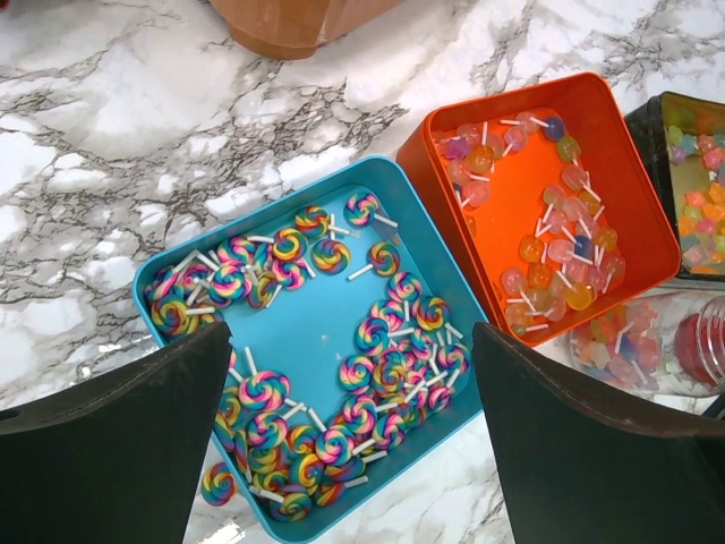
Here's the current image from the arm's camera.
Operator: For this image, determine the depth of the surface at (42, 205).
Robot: I'd estimate 0.284m.
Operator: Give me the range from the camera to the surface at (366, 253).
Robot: Close to 0.340m.
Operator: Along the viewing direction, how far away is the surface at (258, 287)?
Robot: It's roughly 0.289m from the lens.
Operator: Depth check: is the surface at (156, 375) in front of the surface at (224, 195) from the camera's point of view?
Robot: Yes
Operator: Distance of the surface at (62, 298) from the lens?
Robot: Its depth is about 0.279m.
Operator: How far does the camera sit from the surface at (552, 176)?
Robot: 0.405m, roughly.
